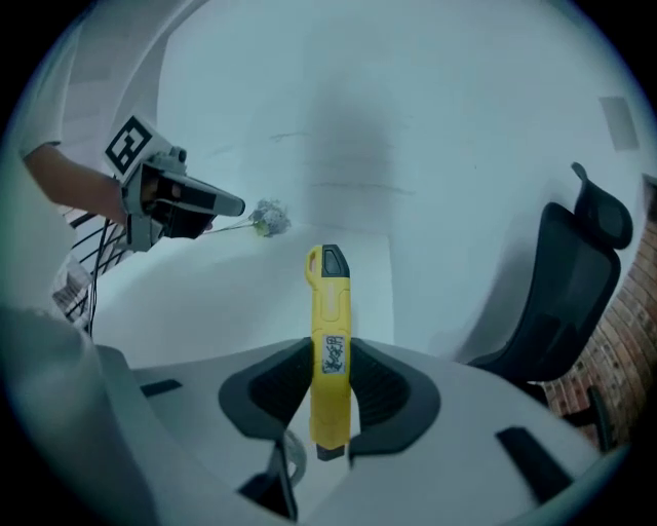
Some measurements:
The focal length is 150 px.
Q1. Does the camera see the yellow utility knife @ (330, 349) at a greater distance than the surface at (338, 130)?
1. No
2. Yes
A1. 1.

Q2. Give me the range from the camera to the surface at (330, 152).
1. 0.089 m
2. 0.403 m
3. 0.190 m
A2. 2.

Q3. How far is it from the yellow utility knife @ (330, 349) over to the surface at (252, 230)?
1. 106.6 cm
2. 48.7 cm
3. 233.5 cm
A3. 2.

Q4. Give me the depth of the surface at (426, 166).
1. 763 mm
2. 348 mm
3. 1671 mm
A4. 2.

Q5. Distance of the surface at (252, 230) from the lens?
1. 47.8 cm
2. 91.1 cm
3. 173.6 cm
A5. 1.

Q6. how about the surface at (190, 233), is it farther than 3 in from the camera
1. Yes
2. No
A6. 1.

